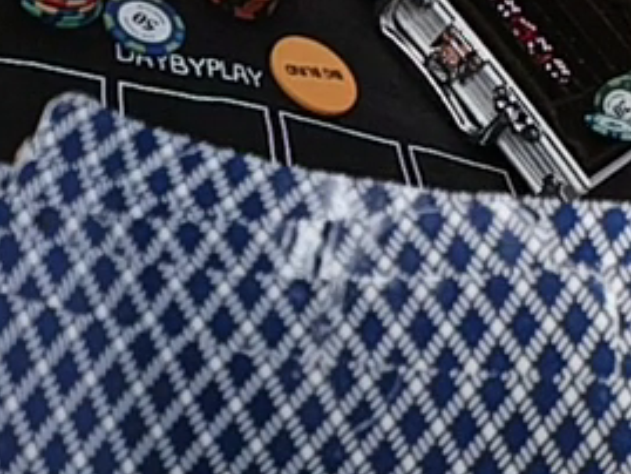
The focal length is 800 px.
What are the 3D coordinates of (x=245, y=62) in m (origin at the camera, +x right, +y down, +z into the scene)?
(-0.033, -0.084, 0.376)

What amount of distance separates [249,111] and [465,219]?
0.310 metres

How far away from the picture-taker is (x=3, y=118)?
29.0 centimetres

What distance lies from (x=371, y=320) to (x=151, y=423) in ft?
0.054

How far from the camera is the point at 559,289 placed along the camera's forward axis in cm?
5.7

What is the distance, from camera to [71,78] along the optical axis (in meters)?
0.318

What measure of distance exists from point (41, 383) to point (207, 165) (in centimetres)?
1.9

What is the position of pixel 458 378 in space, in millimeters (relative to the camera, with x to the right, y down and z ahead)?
(10, 10, 55)

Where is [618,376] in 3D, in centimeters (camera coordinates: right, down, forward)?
(2.2, 1.0, 5.5)

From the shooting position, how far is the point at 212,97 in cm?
35.4

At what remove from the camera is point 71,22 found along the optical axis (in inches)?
13.00

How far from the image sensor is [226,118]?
1.151 ft

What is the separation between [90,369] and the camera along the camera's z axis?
49 mm

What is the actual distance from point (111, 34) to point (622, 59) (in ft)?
1.256

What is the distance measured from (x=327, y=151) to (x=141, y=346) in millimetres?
327

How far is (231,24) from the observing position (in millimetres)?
387

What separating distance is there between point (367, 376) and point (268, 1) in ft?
1.193

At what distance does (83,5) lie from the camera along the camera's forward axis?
1.083 feet
